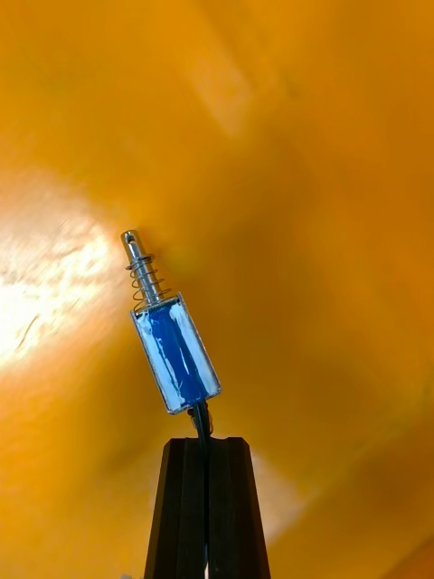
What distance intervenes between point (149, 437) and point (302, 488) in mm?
68

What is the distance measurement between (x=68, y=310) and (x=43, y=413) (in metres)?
0.038

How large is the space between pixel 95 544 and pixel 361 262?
0.480 feet

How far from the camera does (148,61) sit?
11.2 cm

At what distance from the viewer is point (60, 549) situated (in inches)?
5.18

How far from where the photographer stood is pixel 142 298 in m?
0.122

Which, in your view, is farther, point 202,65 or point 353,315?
point 353,315

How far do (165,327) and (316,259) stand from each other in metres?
0.065

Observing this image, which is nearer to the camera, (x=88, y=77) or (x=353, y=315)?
(x=88, y=77)

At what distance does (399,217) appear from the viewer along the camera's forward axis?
132 mm

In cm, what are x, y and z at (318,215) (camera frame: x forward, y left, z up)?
(12.7, -4.0, 2.3)

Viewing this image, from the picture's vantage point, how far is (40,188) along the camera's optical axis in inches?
4.42

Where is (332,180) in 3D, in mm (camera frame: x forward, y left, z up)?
(126, -44, 36)

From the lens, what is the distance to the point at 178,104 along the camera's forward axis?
115 millimetres

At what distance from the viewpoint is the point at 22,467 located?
0.125 meters

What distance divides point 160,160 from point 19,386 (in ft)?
0.296

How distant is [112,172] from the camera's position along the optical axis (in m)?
0.115

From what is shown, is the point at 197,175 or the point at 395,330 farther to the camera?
the point at 395,330

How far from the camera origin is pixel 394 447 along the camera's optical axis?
0.148 m

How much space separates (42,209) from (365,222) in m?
0.112

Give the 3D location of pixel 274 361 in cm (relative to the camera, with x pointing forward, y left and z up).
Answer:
(13.3, -2.5, -3.0)
